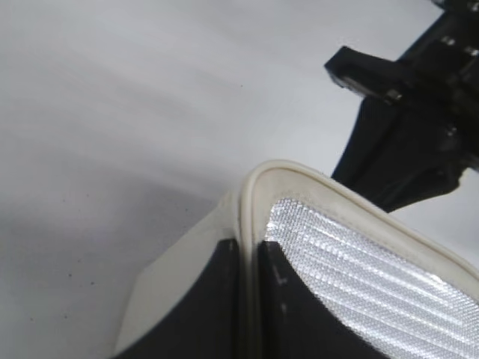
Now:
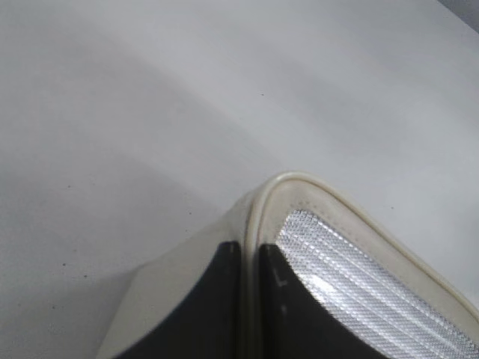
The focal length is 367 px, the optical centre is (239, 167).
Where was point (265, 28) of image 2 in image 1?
[225, 28]
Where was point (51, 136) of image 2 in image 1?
[27, 167]
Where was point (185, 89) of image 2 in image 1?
[154, 99]
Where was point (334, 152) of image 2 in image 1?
[310, 137]
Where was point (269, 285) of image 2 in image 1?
on the gripper
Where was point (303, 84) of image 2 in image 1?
[271, 75]
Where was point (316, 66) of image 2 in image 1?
[281, 57]
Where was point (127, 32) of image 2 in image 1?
[88, 53]
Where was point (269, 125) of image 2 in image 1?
[242, 121]
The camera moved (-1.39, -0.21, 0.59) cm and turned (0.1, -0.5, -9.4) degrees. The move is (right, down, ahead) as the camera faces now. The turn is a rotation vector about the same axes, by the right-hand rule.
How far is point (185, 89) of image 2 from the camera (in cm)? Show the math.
Match in image 1: (154, 99)
Lens distortion: small
With the camera's turn undone = (154, 99) rotated by (-0.1, 0.5, 9.4) degrees = (170, 87)
Parallax in x = 170 − 185 = -15 px
Pixels from centre = 170 − 239 = -69 px
Depth = (focal length × move right − pixels from centre × move ahead) / parallax = (367 × (-1.39) − (-69) × 0.59) / (-15) = (-510.13 − (-40.71)) / (-15) = -469.42 / (-15) = 31.3 cm
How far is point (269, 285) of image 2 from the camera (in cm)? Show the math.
Match in image 1: it moves with the camera, so can't triangulate
Estimated depth ≈ 8.9 cm
